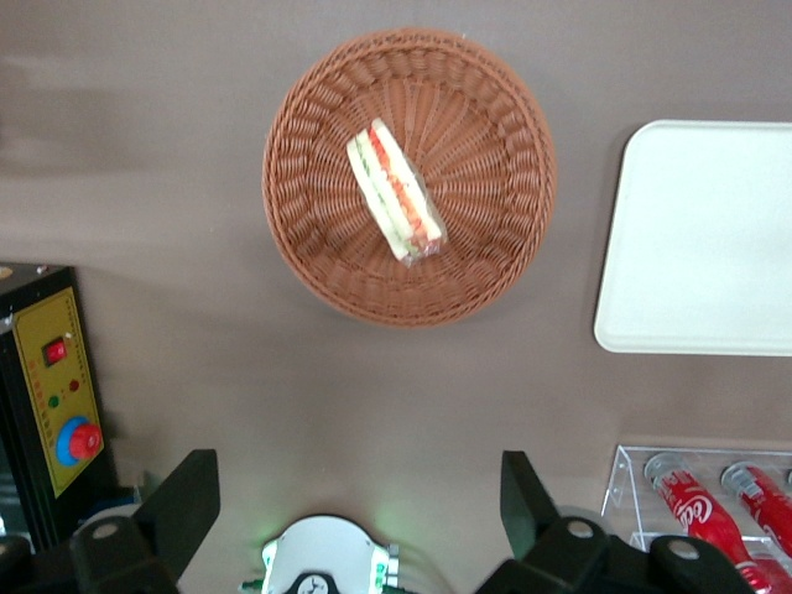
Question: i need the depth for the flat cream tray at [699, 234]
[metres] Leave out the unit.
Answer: 0.540

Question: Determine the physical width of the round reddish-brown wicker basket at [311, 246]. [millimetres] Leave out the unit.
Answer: 288

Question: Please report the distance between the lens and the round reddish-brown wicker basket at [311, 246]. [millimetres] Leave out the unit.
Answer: 527

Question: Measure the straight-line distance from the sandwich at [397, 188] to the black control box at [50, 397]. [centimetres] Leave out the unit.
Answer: 45.3

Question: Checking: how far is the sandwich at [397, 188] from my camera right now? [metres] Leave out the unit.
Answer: 0.443

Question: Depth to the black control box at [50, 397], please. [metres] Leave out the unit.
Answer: 0.534

